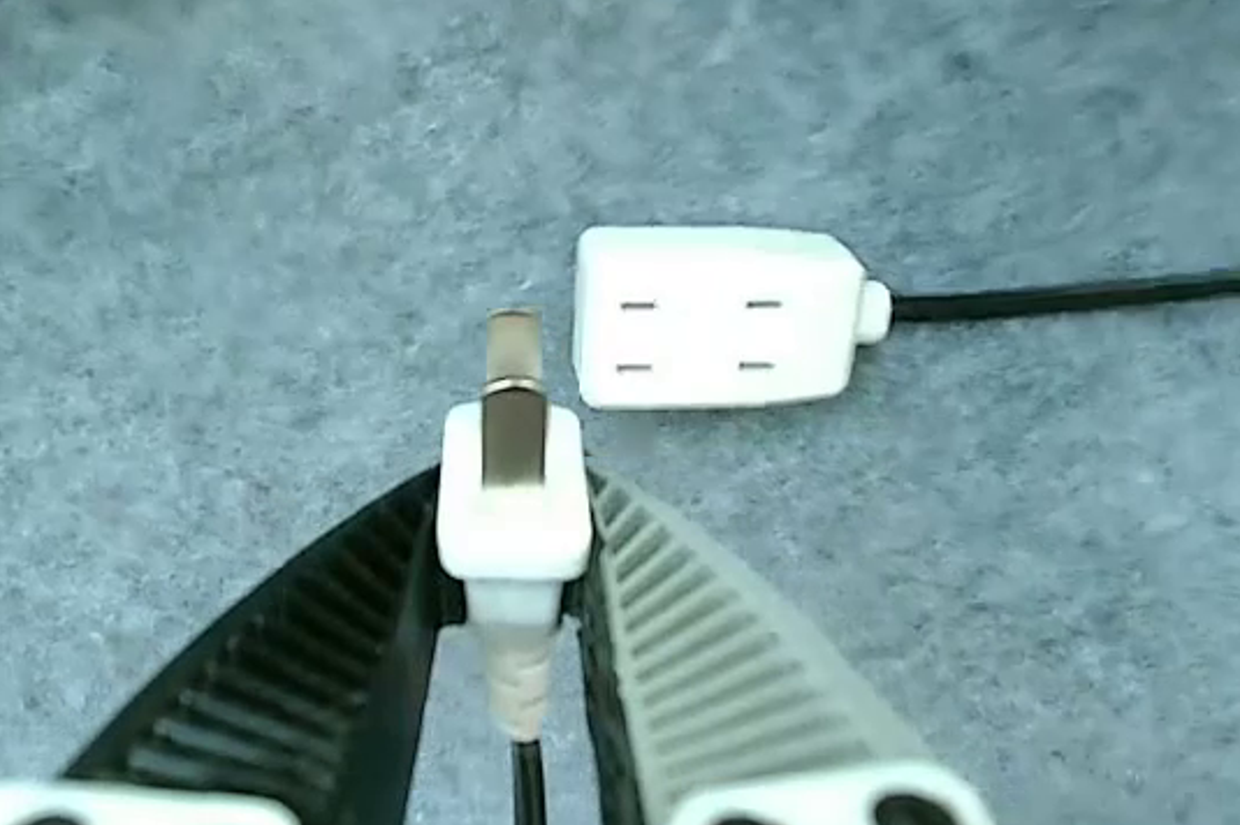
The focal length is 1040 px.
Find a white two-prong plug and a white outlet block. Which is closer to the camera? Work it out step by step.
White two-prong plug: at (515, 506), depth ~ 11.7 cm
White outlet block: at (717, 318), depth ~ 17.9 cm
Compare the depths: 11.7 < 17.9
Closer to the camera: white two-prong plug
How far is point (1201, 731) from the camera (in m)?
0.242
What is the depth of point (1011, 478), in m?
0.215
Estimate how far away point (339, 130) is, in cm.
18.8
